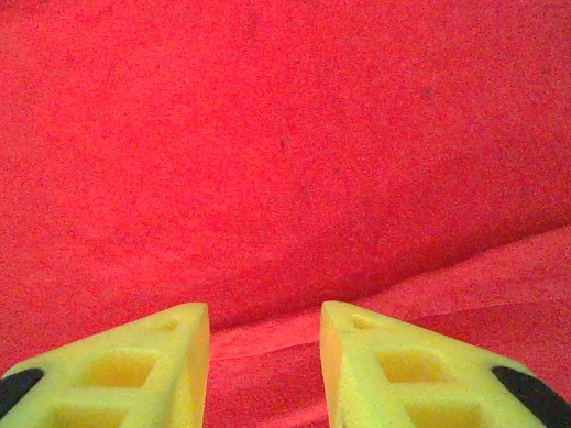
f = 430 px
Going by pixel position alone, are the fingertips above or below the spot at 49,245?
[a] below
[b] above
[a] below
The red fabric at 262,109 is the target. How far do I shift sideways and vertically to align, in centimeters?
left by 0.1 cm / up by 0.8 cm
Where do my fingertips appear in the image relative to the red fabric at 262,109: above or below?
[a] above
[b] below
[b] below
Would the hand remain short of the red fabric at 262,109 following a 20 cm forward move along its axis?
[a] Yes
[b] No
[b] No
